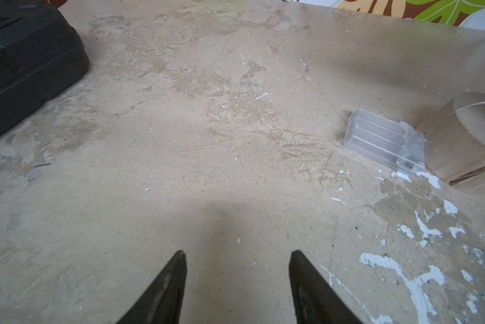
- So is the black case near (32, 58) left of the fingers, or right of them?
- Left
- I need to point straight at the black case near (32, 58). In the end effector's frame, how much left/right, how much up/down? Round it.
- 21 cm to the left and 9 cm up
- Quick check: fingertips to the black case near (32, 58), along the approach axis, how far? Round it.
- 14 cm
